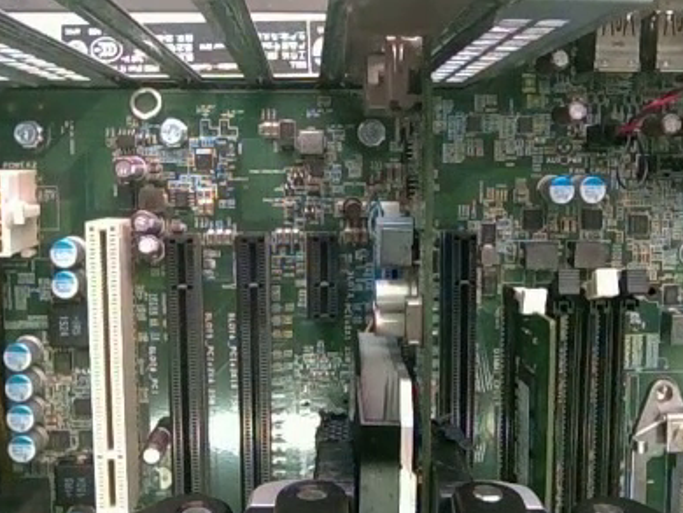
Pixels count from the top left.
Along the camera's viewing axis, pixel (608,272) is 8 in out.
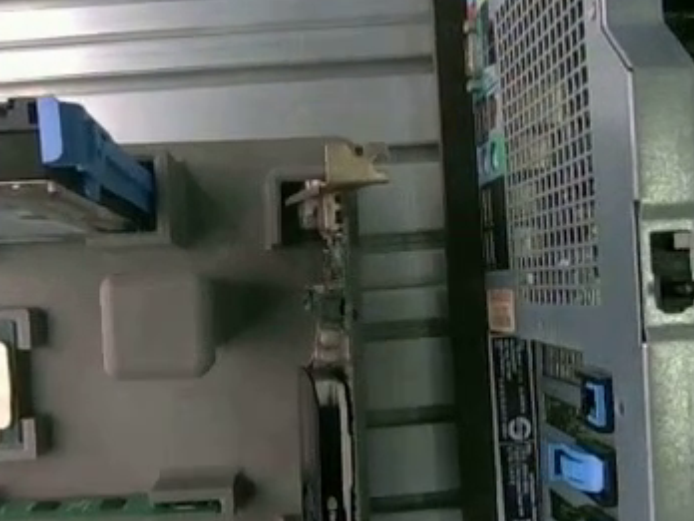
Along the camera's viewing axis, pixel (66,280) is 14 in out.
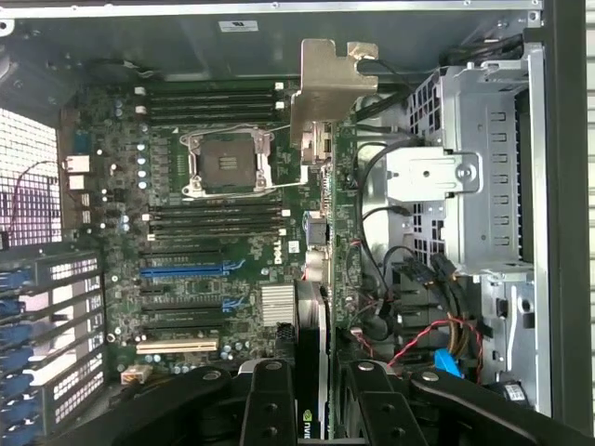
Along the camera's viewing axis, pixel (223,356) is 16 in out.
